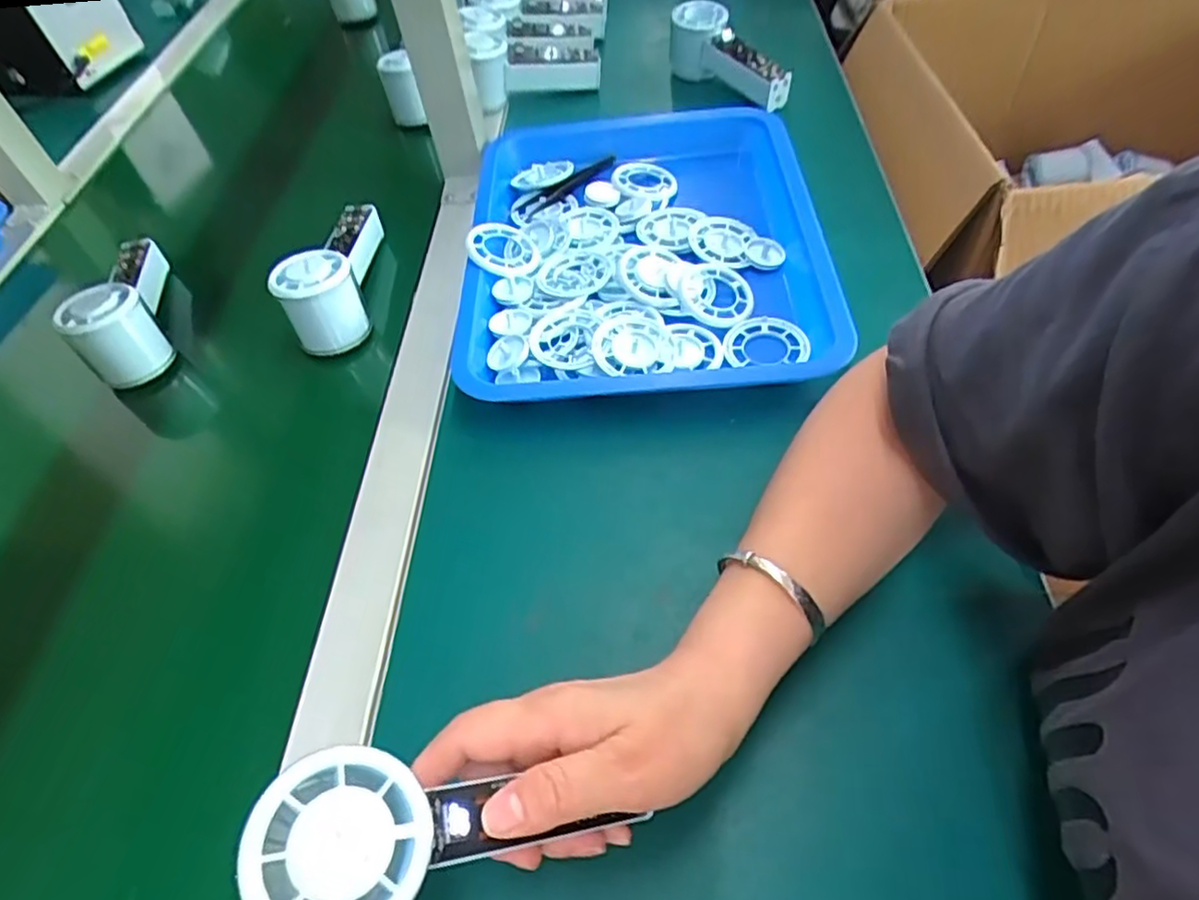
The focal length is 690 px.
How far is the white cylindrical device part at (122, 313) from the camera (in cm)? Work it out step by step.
Endpoints: (75, 352), (168, 261)
Actual size ≈ 10.4 cm
Apparent size = √((168 − 75)² + (352 − 261)²) = 130 px
Distance = focal length × actual size / apparent size = 690 × 10.4 / 130 = 55.2 cm
